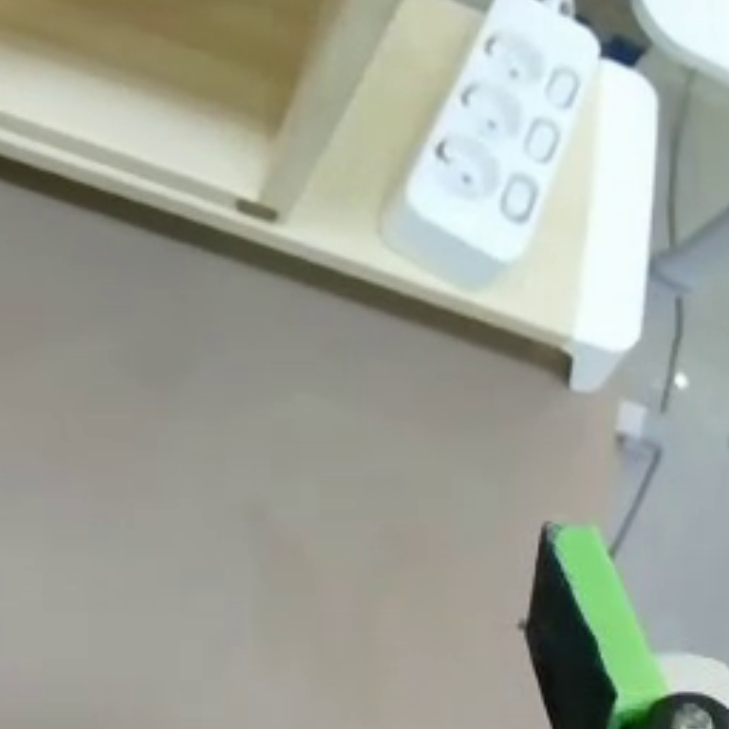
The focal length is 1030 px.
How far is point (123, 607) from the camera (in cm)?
48.3
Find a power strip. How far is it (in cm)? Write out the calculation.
Position in the image: (496, 135)
Edge pixels: (442, 104), (559, 163)
Size in pixels = √((559 − 442)² + (163 − 104)²) = 131 px
Physical size ≈ 7.0 cm
Depth = focal length × physical size / size in pixels = 1030 × 7.0 / 131 = 55.0 cm
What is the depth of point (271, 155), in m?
0.495
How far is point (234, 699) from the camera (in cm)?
47.5
